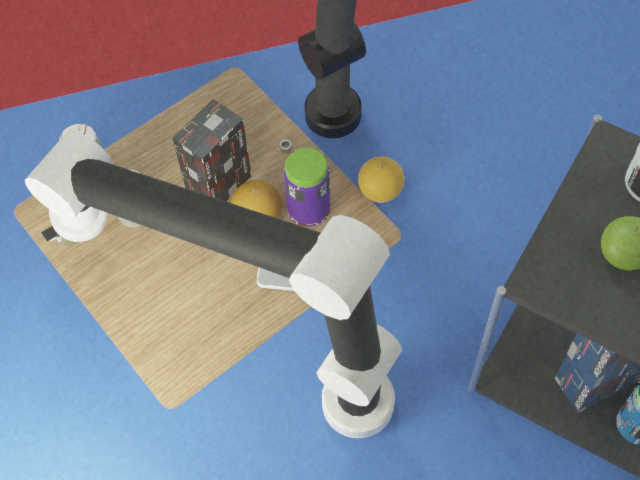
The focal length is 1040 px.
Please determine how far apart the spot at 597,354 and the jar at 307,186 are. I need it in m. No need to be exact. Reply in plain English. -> About 0.5 m apart.
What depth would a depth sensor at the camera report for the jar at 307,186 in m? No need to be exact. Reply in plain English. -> The jar at 307,186 sits about 1.5 m away.
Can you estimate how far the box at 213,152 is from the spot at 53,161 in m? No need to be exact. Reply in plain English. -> It comes to 0.3 m.
